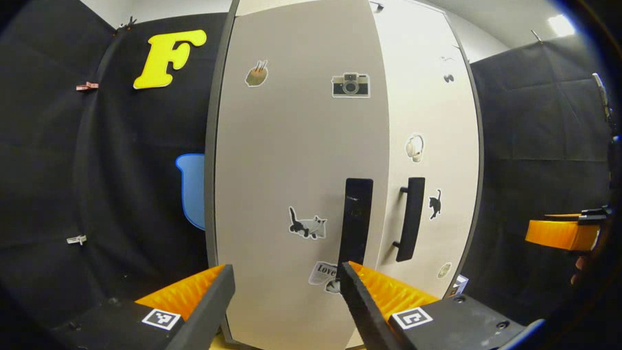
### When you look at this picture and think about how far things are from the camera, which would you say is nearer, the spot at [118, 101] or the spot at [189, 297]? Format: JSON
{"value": "spot at [189, 297]"}

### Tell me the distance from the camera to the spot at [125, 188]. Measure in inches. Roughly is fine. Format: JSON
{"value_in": 24}

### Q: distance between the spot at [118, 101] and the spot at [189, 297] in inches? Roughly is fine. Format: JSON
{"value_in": 37}

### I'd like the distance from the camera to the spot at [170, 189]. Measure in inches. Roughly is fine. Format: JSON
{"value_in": 26}

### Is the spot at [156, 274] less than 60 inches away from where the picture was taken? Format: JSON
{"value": true}

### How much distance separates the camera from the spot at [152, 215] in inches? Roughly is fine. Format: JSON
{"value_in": 25}

